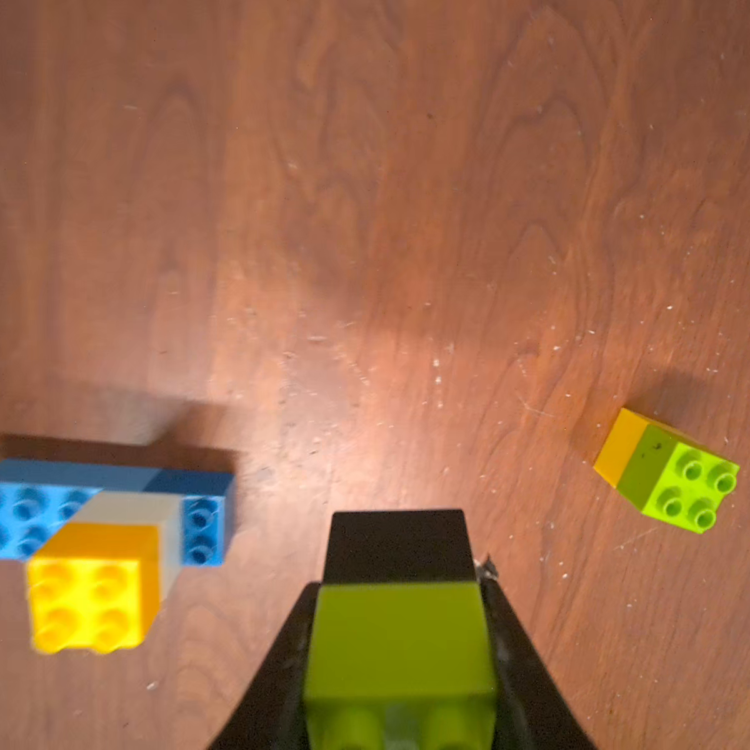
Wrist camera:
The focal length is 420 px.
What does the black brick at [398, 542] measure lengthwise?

At its longest, the black brick at [398, 542] measures roughly 3.0 centimetres.

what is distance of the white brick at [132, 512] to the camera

The distance between the camera and the white brick at [132, 512] comes out to 14.9 centimetres.

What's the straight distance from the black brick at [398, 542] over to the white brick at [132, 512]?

Between the black brick at [398, 542] and the white brick at [132, 512], the distance is 11.4 centimetres.

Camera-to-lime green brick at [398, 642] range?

The lime green brick at [398, 642] has a depth from the camera of 7.1 centimetres.

